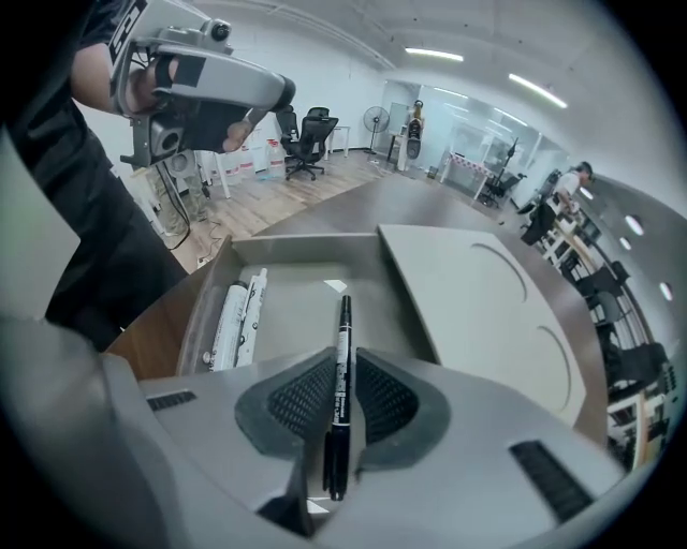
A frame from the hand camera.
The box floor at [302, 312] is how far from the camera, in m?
0.130 metres
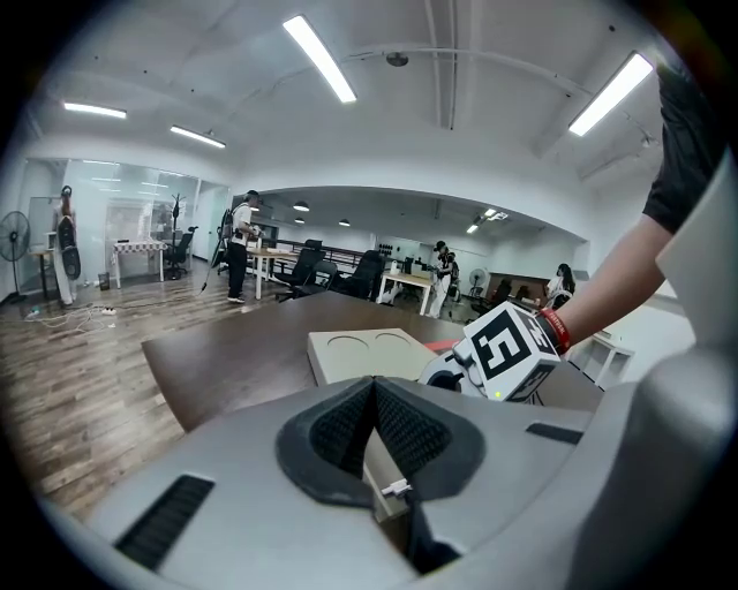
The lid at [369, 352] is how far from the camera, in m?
0.327 metres
